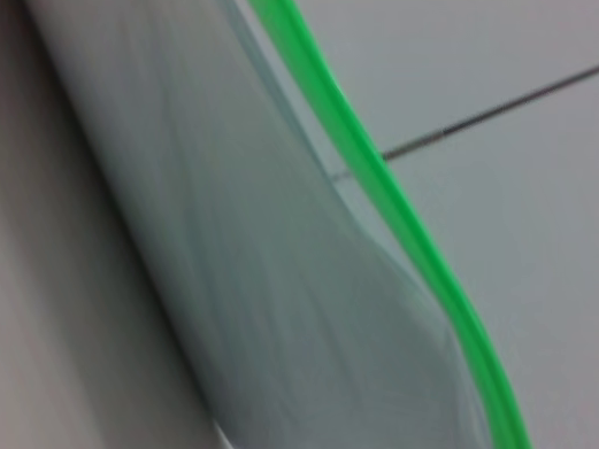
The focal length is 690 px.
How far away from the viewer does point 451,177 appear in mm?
380

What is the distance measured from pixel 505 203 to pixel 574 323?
0.240 ft

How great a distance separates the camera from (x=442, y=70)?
386 millimetres

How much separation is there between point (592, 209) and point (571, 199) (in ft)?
0.040

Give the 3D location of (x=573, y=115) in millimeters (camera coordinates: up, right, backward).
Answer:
(59, 148, -377)

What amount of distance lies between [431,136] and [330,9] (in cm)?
9.3

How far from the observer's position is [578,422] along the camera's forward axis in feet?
1.213

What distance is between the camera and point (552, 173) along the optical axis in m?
0.376

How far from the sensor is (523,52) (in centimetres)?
38.2

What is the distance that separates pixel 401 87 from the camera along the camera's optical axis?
0.388m

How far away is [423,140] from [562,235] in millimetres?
90

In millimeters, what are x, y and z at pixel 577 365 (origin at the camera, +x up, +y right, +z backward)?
(-75, 148, -371)

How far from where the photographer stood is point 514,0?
1.259 ft

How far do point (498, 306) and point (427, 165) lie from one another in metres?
0.085

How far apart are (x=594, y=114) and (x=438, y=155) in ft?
0.281

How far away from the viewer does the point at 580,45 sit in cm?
37.8

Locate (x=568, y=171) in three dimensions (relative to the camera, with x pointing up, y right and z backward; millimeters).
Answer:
(29, 145, -376)

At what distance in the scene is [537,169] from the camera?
37.7 cm
